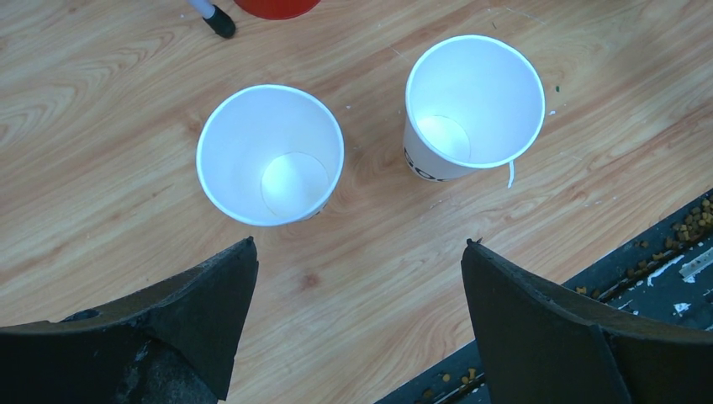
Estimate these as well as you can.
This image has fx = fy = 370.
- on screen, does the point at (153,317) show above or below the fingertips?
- The point at (153,317) appears below the fingertips in the photo.
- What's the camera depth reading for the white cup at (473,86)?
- It's 27.4 cm away.
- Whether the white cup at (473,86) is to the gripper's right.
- Yes
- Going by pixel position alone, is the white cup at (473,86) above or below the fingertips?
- In the image, the white cup at (473,86) is above the fingertips.
